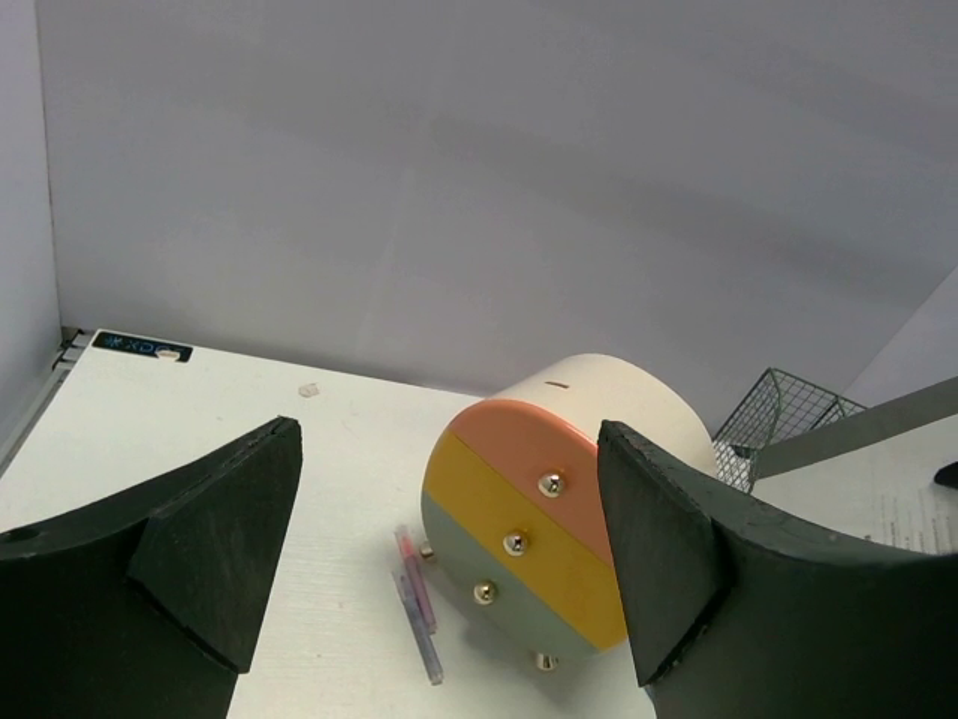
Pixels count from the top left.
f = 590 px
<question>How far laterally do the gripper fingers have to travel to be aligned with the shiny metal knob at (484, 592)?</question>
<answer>Best guess: 2.0cm to the right.</answer>
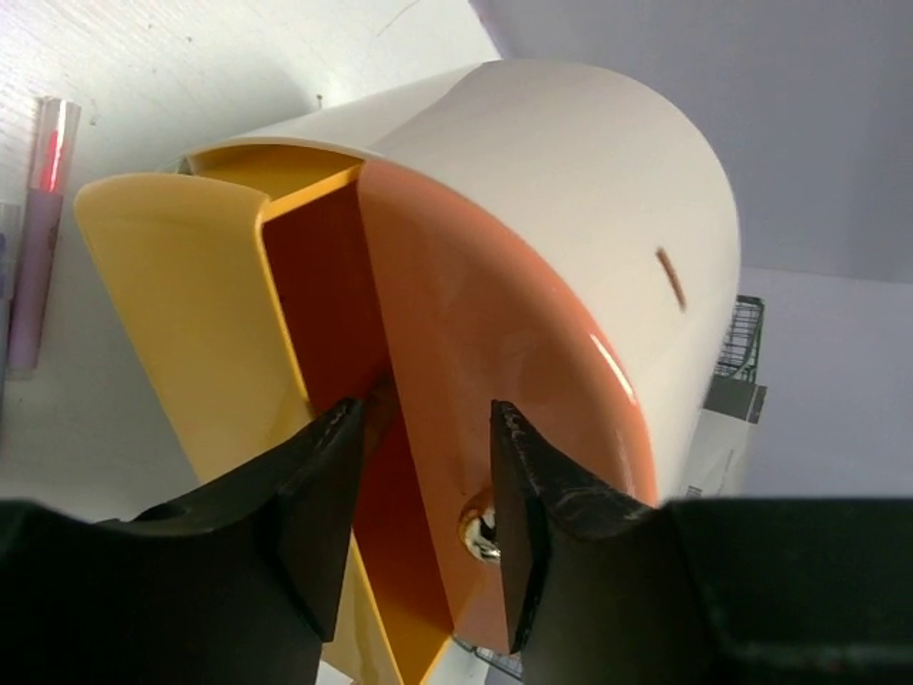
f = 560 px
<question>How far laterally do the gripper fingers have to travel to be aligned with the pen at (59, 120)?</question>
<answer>Best guess: 16.0cm to the left.</answer>
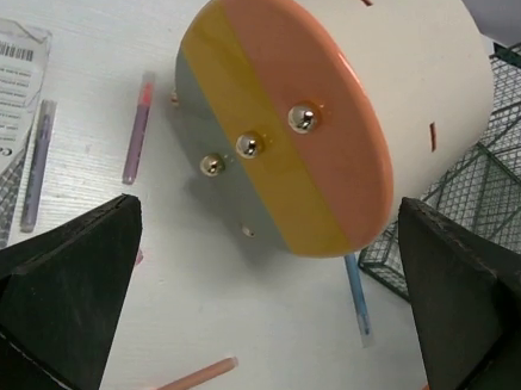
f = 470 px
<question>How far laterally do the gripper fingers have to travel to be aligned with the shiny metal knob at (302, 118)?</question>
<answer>Best guess: 1.7cm to the right.</answer>
